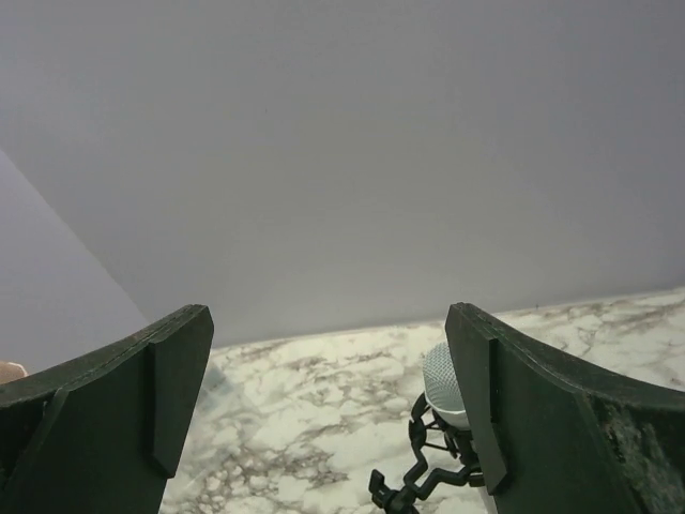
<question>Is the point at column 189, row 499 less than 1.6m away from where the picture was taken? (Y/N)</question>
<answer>Y</answer>
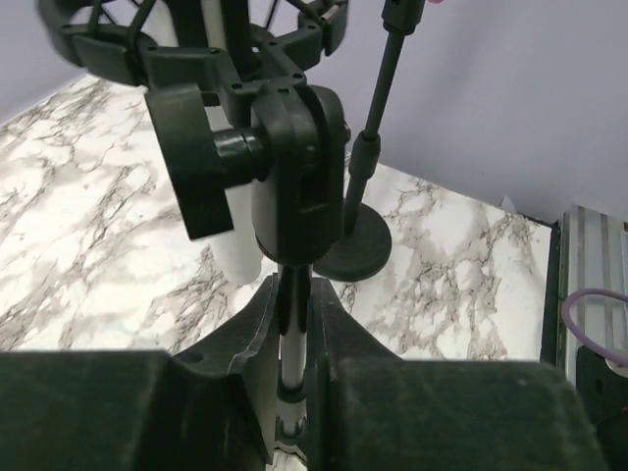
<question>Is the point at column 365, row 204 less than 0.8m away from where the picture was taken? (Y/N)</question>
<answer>Y</answer>
